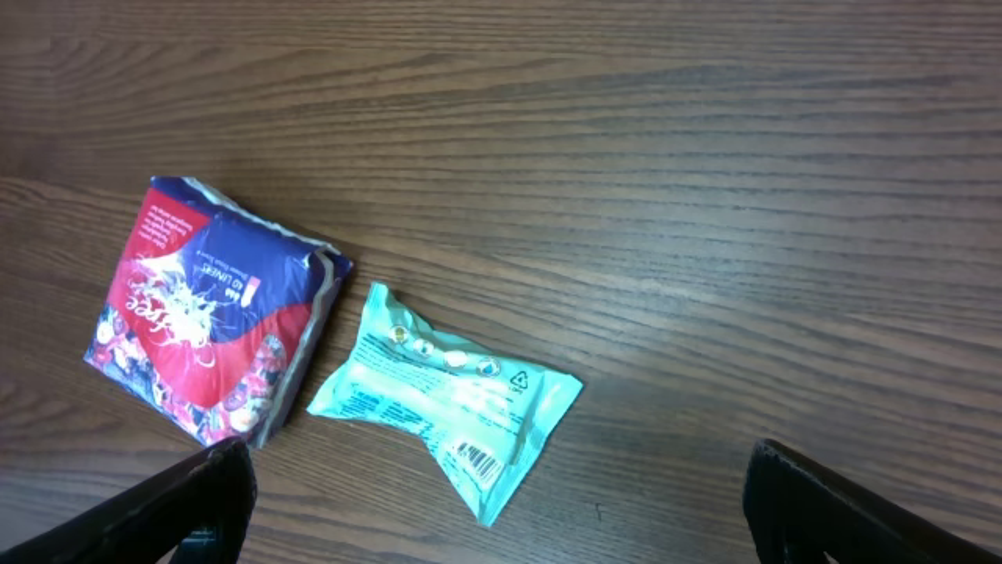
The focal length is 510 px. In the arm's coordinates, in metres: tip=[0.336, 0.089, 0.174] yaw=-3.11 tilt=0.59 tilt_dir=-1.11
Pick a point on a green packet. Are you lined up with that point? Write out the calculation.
Green packet: at (423, 383)
Spot straight below the gripper: (591, 380)
Offset right in the image ≈ -0.083 m
Offset up in the image ≈ -0.001 m
Image right, in the arm's axes = (cos(yaw), sin(yaw)) = (cos(-3.11), sin(-3.11)) = (-1.000, -0.032)
Image up, in the arm's axes = (-sin(yaw), cos(yaw)) = (0.032, -1.000)
Move = offset right × image right + offset up × image up = -0.083 × (-1.000, -0.032) + (-0.001) × (0.032, -1.000) = (0.083, 0.004) m
Goal = tip + move = (0.336, 0.089) + (0.083, 0.004) = (0.419, 0.093) m
Distance to move = √(0.083² + 0.004²) = 0.083 m
Lined up (within 0.02 m)? 0.083 ≥ 0.02, so no
